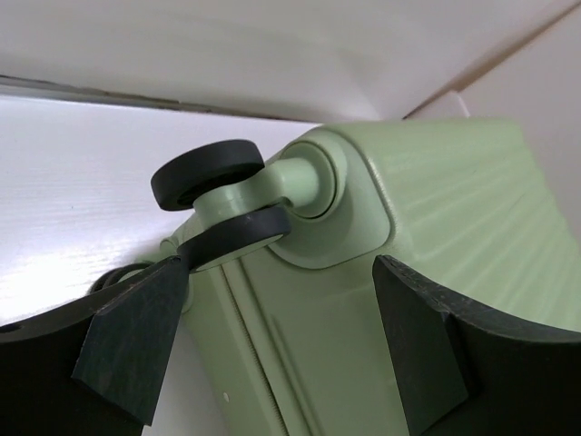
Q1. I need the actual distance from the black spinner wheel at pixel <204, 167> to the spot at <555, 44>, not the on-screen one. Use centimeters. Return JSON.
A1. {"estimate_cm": 70.3}

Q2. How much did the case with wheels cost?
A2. I can't tell what it cost from a photo.

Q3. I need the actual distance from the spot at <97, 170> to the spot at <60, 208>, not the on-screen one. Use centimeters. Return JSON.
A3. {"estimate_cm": 5.1}

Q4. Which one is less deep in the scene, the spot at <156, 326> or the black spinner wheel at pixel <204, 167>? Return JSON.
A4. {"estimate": "spot at <156, 326>"}

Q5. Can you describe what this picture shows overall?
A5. A pale green hard-sided case, which looks like a suitcase, lies tilted with wheels at its near end. Two dark gripper fingers reach in from the bottom corners of the view. Plain white and pale grey surfaces surround the case.

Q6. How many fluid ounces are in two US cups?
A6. Two US cups hold 16 US fluid ounces.

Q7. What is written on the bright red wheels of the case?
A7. The wheels are black, not red.

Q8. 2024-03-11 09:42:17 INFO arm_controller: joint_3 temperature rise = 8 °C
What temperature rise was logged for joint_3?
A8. The logged temperature rise for joint_3 was 8 °C.

